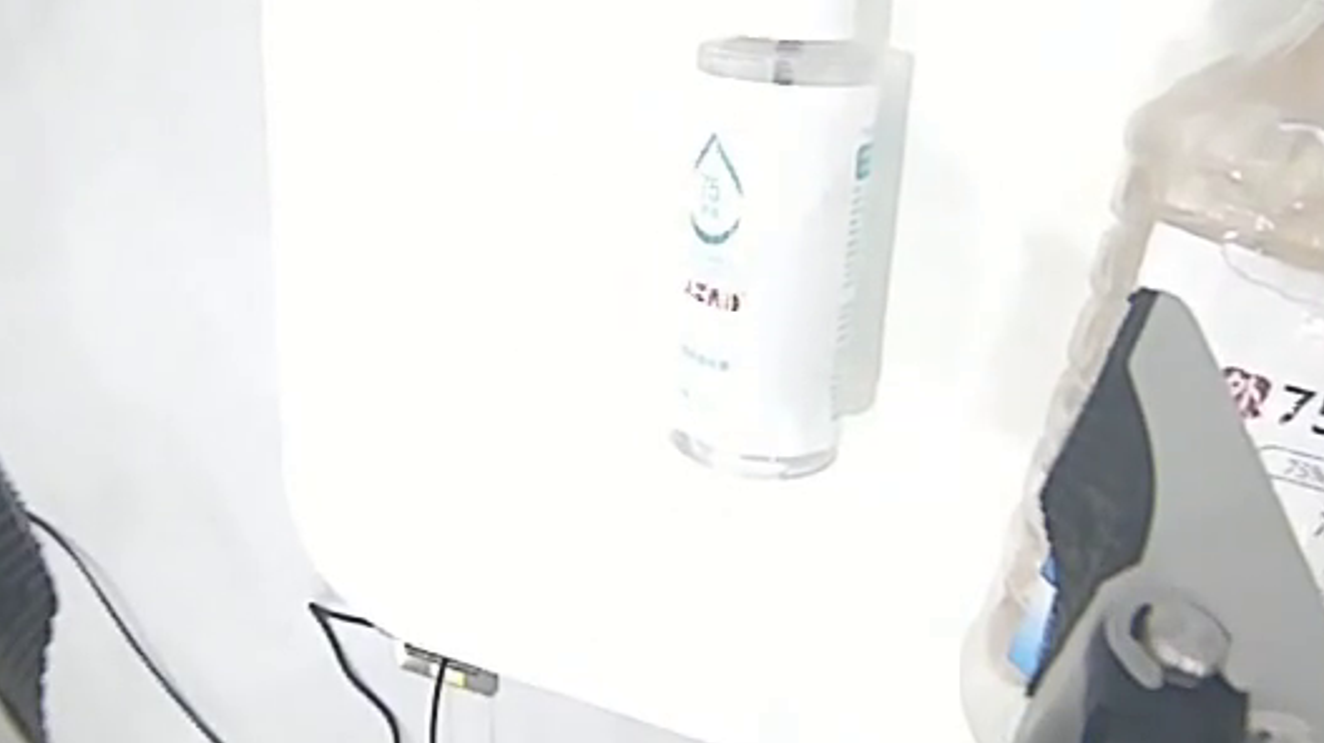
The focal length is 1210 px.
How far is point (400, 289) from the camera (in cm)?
34.4
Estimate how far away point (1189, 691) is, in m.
0.08
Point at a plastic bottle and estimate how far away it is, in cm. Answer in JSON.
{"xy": [787, 96], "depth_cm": 24.6}
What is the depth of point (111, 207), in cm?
125.3
